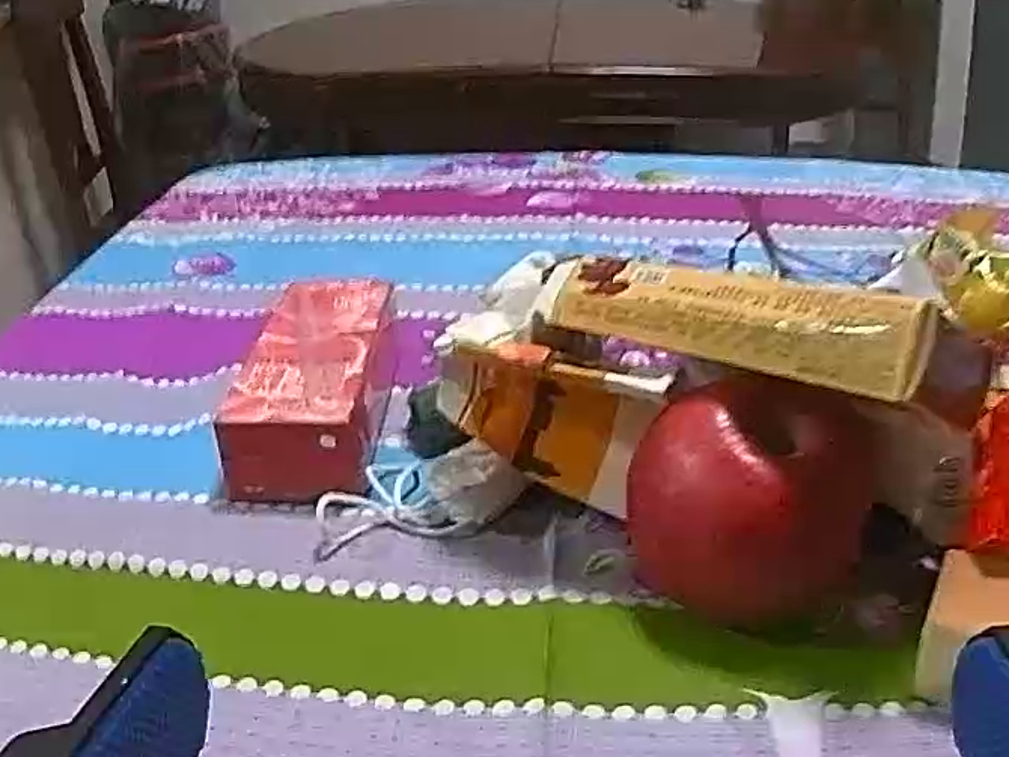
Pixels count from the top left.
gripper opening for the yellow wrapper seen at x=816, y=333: 3 cm.
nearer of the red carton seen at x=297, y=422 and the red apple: The red apple.
